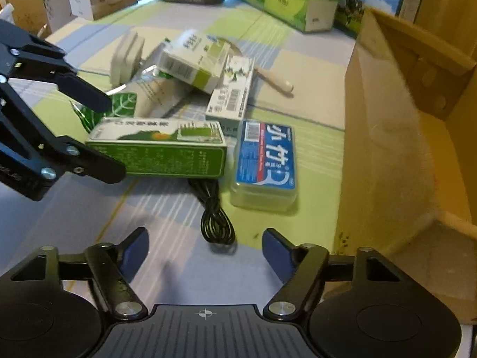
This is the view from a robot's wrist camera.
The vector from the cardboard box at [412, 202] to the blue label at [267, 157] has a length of 0.135 m.
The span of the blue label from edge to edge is 0.047 m.
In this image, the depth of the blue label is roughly 0.216 m.
